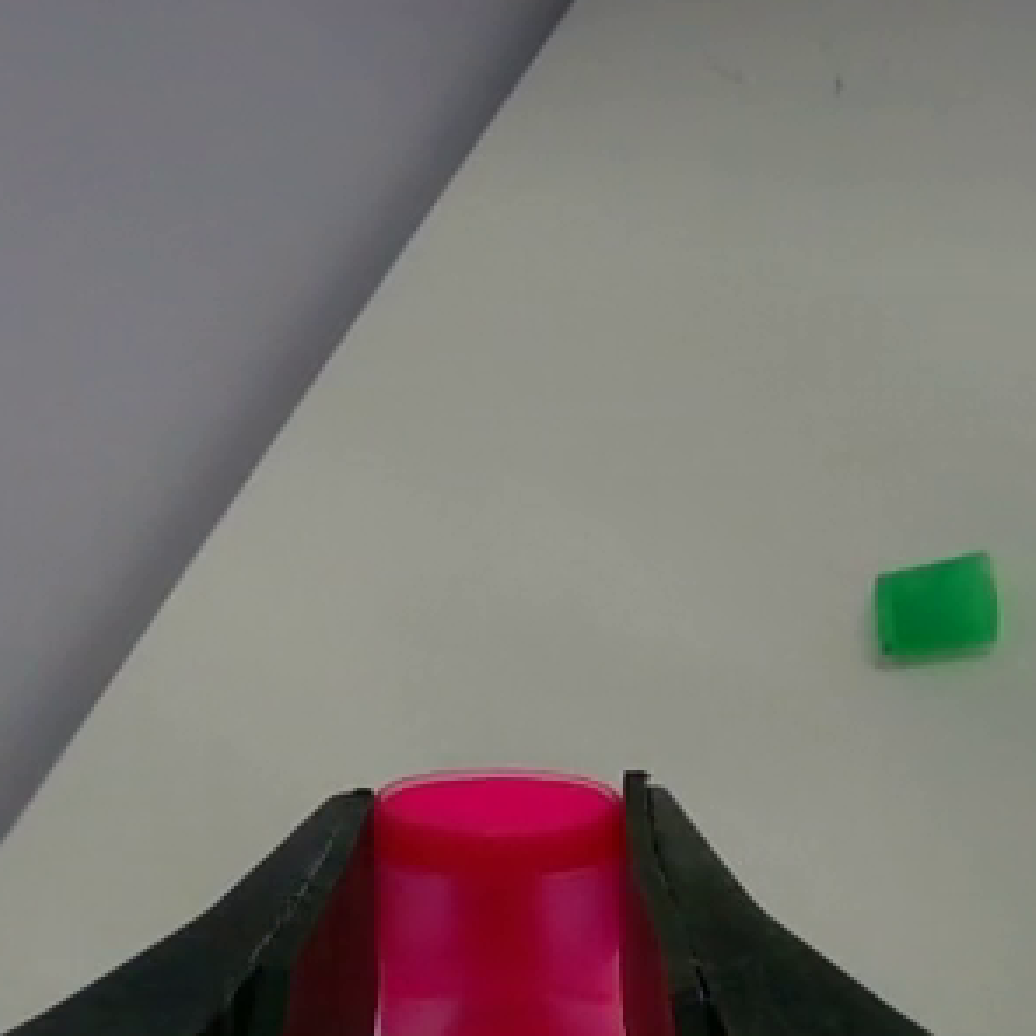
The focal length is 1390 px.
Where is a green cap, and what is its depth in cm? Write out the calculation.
Location: (936, 607)
Endpoints: (878, 616), (996, 600)
Size in pixels = sqrt((996 - 878)^2 + (616 - 600)^2) = 119 px
Actual size ≈ 3.1 cm
Distance from the camera = focal length * actual size / size in pixels = 1390 * 3.1 / 119 = 36.2 cm
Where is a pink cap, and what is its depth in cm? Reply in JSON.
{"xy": [498, 866], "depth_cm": 13.3}
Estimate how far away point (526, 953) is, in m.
0.137
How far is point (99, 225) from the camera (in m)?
0.551
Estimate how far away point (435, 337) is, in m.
0.562
